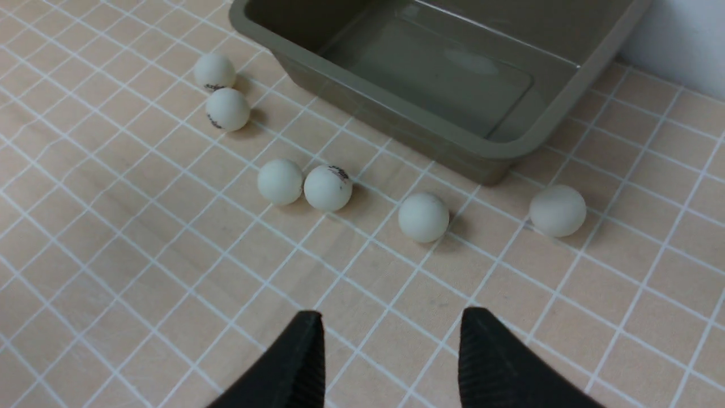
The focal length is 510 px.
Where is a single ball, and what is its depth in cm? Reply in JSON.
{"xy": [423, 217], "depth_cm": 39.1}
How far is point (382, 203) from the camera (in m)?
0.442
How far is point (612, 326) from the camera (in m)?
0.369
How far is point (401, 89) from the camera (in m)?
0.509
